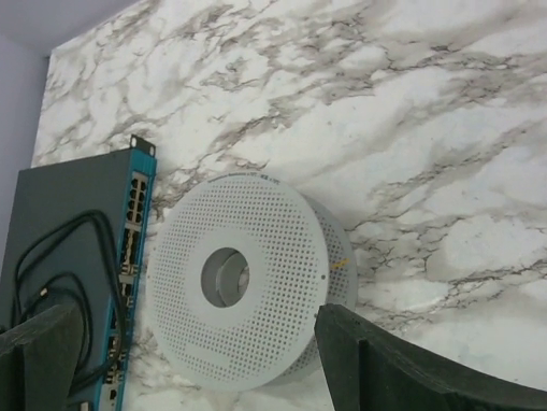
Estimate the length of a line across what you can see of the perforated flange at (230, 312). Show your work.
Real size ≈ 19.1 cm
Edge pixels: (207, 387), (272, 178)
Size in the image = sqrt((272 - 207)^2 + (387 - 178)^2) = 219 px
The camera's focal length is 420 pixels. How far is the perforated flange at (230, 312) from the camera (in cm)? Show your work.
Distance from the camera = focal length * real size / size in the image = 420 * 19.1 / 219 = 36.6 cm
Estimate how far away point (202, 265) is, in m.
0.399
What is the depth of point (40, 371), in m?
0.115
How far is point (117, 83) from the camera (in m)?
0.645
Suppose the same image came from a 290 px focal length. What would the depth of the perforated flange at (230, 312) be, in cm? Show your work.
Distance from the camera = focal length * real size / size in the image = 290 * 19.1 / 219 = 25.3 cm
